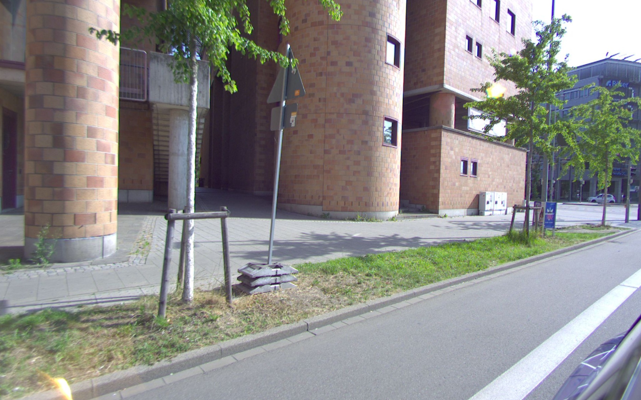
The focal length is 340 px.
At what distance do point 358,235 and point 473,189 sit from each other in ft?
42.2

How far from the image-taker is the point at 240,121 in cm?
2324

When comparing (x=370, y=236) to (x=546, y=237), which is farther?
(x=546, y=237)

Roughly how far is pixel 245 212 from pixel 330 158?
12.9ft

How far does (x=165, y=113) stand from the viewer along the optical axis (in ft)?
40.1

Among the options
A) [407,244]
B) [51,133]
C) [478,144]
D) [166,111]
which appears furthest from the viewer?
[478,144]

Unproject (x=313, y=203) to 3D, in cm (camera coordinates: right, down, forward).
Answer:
(-27, 15, 1386)

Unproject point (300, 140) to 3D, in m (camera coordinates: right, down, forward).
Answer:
(-0.85, -2.35, 14.05)

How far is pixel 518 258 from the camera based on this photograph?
305 inches

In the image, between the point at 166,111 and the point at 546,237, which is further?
the point at 166,111

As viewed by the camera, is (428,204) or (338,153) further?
(428,204)

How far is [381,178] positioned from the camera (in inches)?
559

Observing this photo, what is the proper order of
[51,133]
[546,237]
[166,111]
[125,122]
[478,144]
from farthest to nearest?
[478,144] > [125,122] > [166,111] > [546,237] > [51,133]

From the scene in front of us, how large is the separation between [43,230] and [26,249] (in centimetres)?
60

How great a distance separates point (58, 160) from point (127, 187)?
28.2ft

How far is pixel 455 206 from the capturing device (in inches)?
722

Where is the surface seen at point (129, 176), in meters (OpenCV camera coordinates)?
(-7.45, -0.87, 13.26)

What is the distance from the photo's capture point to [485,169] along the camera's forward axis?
67.4 feet

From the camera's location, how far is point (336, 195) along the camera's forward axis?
13.7m

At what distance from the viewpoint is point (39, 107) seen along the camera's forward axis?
5284 millimetres

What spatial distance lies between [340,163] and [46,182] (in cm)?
980

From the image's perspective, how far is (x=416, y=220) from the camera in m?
14.7

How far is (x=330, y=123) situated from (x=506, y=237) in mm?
7342
